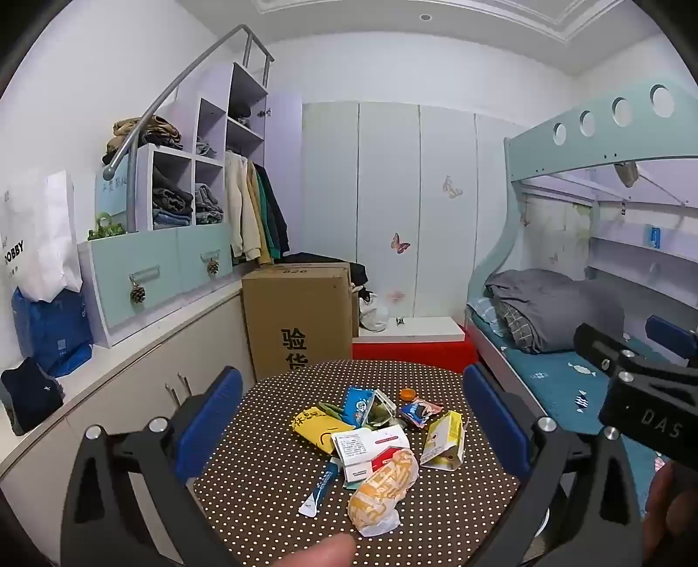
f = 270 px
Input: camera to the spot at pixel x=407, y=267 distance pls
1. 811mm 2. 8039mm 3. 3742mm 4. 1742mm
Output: 4
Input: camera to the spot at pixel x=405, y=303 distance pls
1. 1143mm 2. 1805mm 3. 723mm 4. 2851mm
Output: 2
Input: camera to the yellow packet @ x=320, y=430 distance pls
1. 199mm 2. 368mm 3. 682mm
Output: 2
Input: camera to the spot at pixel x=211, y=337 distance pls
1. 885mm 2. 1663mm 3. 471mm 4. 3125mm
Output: 1
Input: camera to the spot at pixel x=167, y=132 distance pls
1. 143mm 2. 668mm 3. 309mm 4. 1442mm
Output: 2
